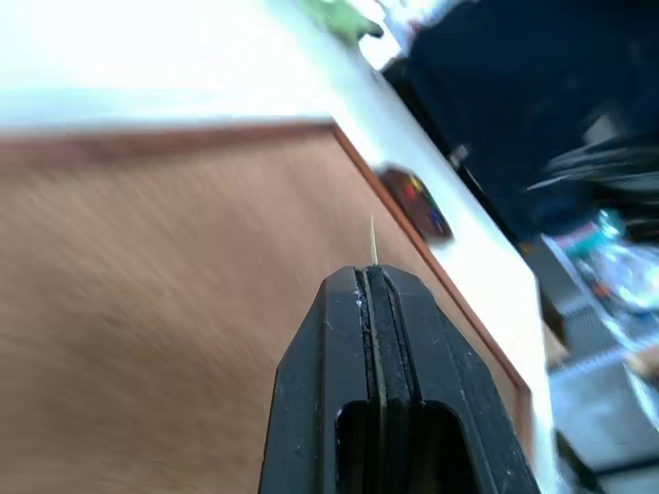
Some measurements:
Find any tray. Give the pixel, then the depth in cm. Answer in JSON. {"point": [206, 268], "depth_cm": 17.9}
